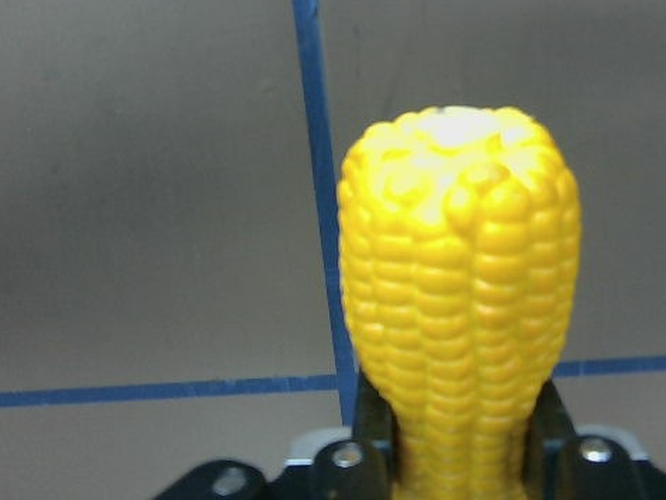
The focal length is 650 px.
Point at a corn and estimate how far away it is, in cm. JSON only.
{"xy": [459, 210], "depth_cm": 10.9}
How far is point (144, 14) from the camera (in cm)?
26.9
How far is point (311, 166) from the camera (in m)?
0.292
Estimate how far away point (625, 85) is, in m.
0.276
